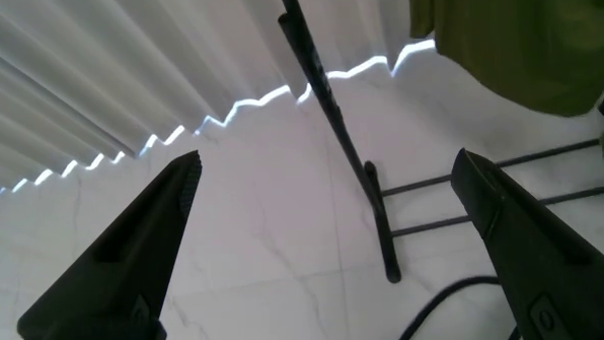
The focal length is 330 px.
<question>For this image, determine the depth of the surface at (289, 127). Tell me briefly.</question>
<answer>Depth: 137.2 cm.</answer>
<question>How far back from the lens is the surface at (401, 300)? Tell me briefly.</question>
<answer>It's roughly 91.7 cm from the lens.</answer>
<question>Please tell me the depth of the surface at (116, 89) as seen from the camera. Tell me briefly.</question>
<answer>Estimated at 134.8 cm.</answer>
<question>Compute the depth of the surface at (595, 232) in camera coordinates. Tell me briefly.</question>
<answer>It's about 83.0 cm away.</answer>
